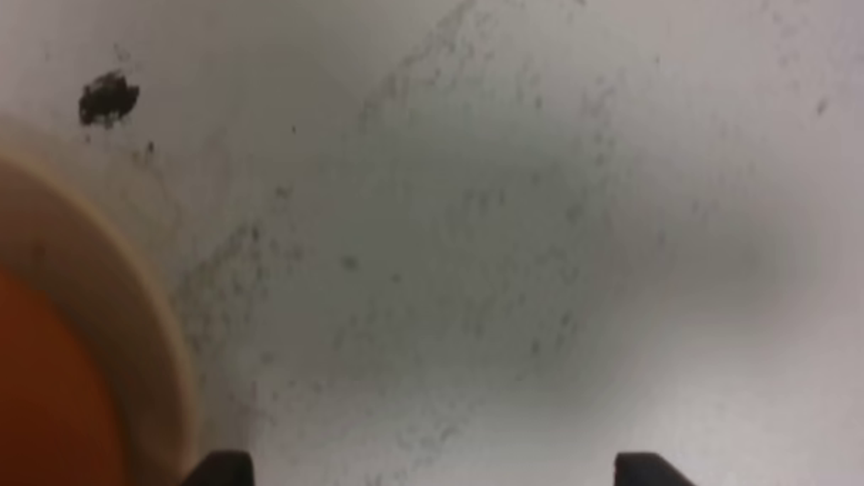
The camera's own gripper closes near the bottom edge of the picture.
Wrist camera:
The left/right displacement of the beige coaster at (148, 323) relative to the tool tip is 6 cm left.
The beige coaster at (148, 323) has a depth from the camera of 18 cm.
